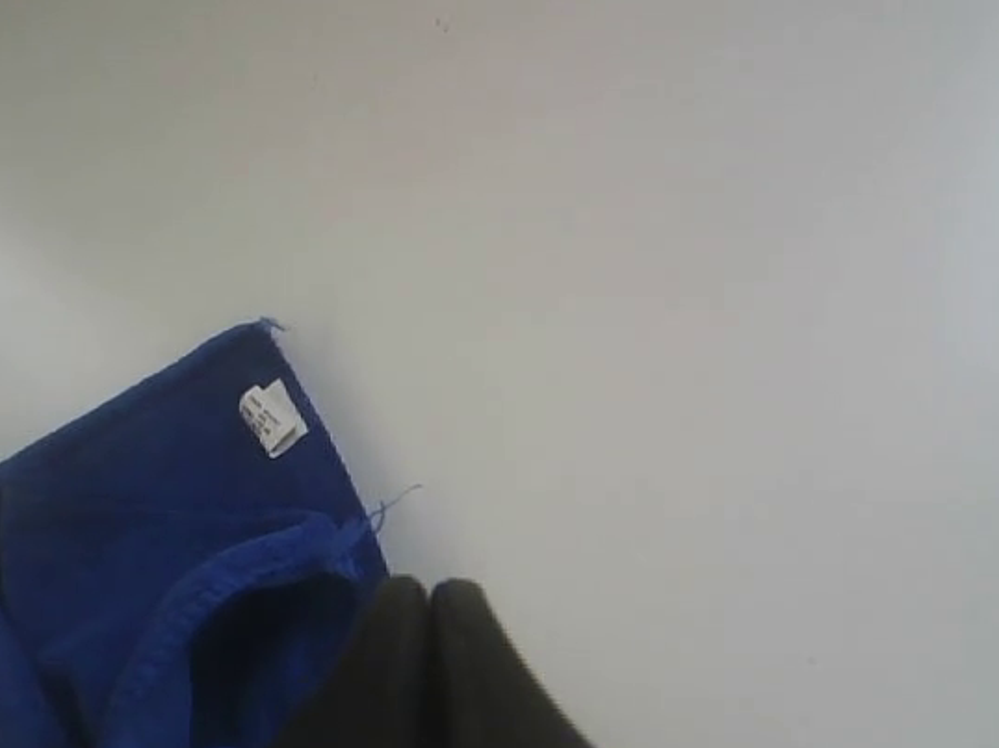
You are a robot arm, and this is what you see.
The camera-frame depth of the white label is 13 in.
